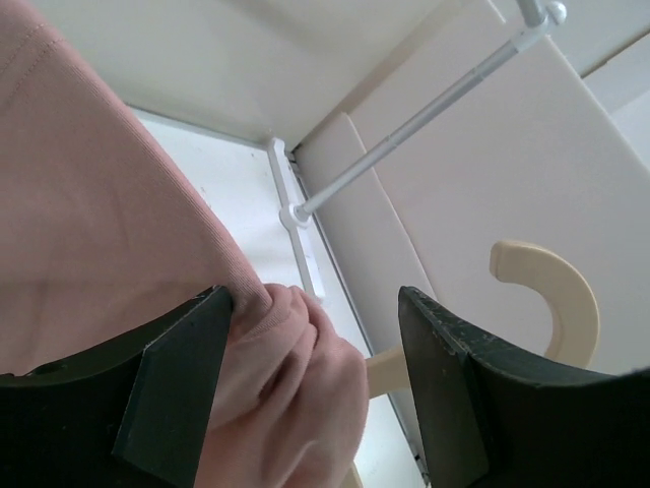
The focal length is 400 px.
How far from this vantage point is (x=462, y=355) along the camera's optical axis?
0.270 feet

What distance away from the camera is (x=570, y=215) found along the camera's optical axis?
0.61 metres

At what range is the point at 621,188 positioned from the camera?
22.60 inches

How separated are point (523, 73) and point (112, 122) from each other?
2.239ft

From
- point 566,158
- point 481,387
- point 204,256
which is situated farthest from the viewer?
point 566,158

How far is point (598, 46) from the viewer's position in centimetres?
115.2

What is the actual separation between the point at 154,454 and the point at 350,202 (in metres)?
0.79

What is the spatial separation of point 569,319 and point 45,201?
8.78 inches

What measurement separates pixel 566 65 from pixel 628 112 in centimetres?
124.0

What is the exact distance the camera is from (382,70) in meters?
0.79

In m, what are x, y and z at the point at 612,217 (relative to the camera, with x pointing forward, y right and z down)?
(0.580, 0.421, -0.048)

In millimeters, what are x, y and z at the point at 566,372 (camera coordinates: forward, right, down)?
(69, 42, 22)

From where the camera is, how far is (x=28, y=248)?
0.577 ft

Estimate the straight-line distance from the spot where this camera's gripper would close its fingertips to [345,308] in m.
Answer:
0.63

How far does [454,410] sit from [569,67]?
705 mm

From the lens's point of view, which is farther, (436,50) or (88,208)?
(436,50)

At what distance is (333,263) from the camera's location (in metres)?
0.84

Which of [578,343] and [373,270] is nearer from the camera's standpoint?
[578,343]

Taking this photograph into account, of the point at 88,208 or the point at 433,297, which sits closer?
the point at 88,208

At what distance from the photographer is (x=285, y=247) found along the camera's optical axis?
2.351 ft

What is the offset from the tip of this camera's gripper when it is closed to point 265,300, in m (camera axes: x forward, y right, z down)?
(0.001, -0.018, 0.003)

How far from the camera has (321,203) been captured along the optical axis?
72.5 centimetres

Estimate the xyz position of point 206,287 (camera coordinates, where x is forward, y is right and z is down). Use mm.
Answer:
(155, -47, 15)

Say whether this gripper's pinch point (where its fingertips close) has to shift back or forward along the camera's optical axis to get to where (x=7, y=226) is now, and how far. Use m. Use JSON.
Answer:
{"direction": "forward", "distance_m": 0.025}

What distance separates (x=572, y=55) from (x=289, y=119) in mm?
891

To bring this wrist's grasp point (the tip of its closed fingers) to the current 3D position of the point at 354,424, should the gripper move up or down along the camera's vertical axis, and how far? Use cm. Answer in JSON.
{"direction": "down", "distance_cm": 5.1}

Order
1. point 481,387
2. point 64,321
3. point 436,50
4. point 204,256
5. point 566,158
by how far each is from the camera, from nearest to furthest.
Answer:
point 481,387 → point 204,256 → point 64,321 → point 566,158 → point 436,50
